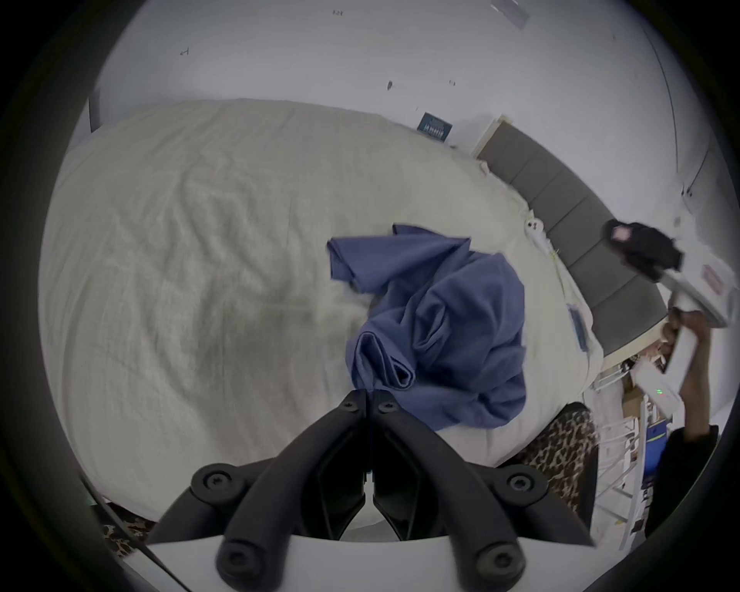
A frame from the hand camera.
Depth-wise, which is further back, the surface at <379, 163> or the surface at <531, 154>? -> The surface at <531, 154>.
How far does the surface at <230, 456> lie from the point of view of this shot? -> 0.119 m.
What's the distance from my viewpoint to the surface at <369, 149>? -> 0.460 m.
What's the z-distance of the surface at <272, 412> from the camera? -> 0.153 m.
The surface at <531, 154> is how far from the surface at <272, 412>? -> 1.145 m.
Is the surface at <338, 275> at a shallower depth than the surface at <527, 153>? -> Yes.
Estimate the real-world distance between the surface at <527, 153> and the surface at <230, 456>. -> 1.215 m.
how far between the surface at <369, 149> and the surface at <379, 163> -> 0.075 m.
